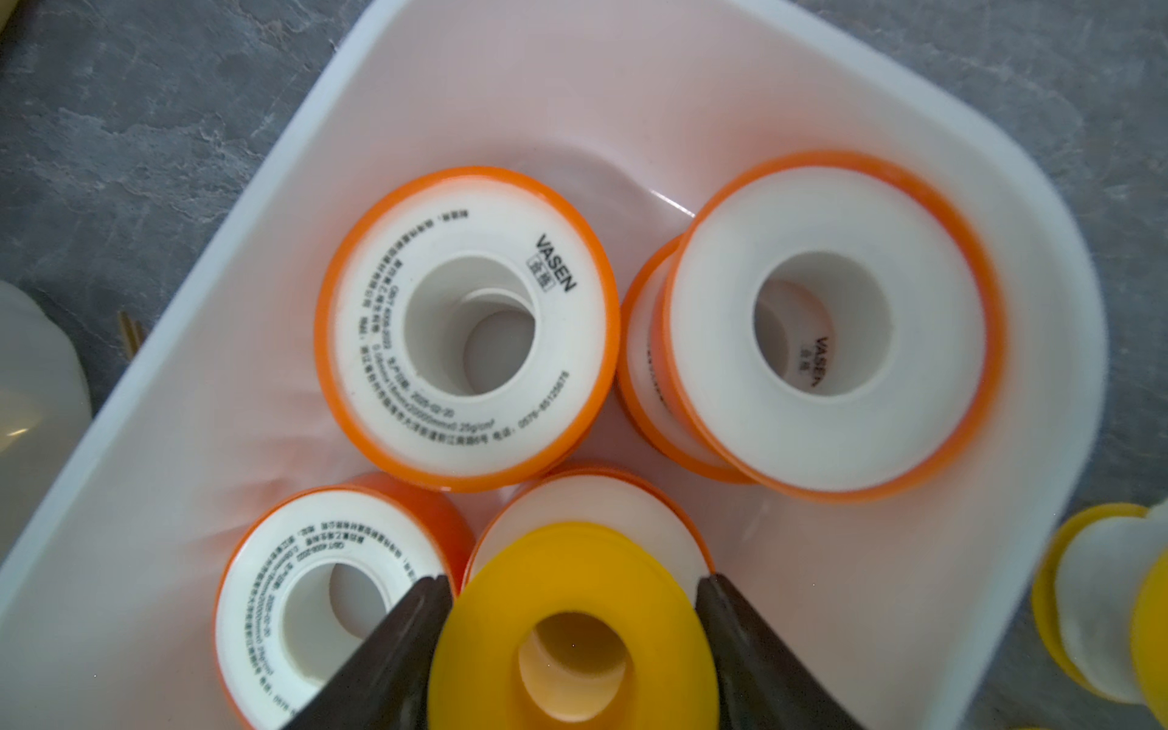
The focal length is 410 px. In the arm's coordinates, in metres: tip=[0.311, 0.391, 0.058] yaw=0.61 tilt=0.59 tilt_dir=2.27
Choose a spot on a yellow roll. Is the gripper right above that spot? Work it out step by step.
Yellow roll: pixel (573, 569)
Going straight down, the gripper lands at: (574, 596)
Offset right in the picture ≈ 0.001 m
Offset up in the picture ≈ 0.012 m
Picture right, in the arm's axes = (cos(yaw), sin(yaw)) = (cos(0.61), sin(0.61)) = (0.820, 0.573)
Picture up, in the arm's axes = (-sin(yaw), cos(yaw)) = (-0.573, 0.820)
Move = offset right × picture right + offset up × picture up = 0.001 × (0.820, 0.573) + 0.012 × (-0.573, 0.820) = (-0.006, 0.010) m
Goal = tip + move = (0.311, 0.391) + (-0.006, 0.010) = (0.305, 0.401) m
Length of the move = √((-0.006)² + 0.010²) = 0.012 m
Lined up (within 0.02 m)? 0.012 < 0.02, so yes
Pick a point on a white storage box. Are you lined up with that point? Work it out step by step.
White storage box: pixel (622, 100)
Going straight down, the gripper lands at: (574, 596)
Offset right in the picture ≈ 0.012 m
Offset up in the picture ≈ 0.123 m
Picture right, in the arm's axes = (cos(yaw), sin(yaw)) = (cos(0.61), sin(0.61)) = (0.820, 0.573)
Picture up, in the arm's axes = (-sin(yaw), cos(yaw)) = (-0.573, 0.820)
Move = offset right × picture right + offset up × picture up = 0.012 × (0.820, 0.573) + 0.123 × (-0.573, 0.820) = (-0.061, 0.108) m
Goal = tip + move = (0.311, 0.391) + (-0.061, 0.108) = (0.250, 0.499) m
Length of the move = √((-0.061)² + 0.108²) = 0.124 m
Lined up (within 0.02 m)? 0.124 ≥ 0.02, so no
